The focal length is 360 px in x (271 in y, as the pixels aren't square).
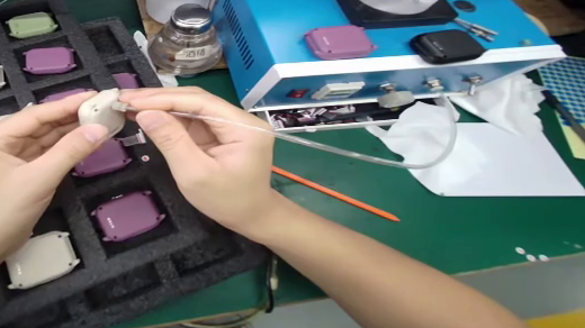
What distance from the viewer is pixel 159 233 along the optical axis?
310mm

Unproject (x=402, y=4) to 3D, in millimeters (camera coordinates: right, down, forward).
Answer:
(95, -174, 326)

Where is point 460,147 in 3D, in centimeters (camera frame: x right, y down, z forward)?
(16.6, -3.2, 49.2)

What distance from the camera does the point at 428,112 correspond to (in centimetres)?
46.3

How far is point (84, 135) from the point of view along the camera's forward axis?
205 mm

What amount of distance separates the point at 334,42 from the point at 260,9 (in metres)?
0.076

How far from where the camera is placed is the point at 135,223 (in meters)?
0.286

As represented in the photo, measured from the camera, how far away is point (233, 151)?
0.230m

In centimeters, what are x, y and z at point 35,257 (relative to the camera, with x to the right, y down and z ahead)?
(-18.0, 9.7, 25.5)

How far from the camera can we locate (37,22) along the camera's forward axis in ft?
0.943

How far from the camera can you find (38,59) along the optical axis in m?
0.282

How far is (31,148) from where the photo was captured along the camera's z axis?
0.219 m

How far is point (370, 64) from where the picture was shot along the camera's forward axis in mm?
322
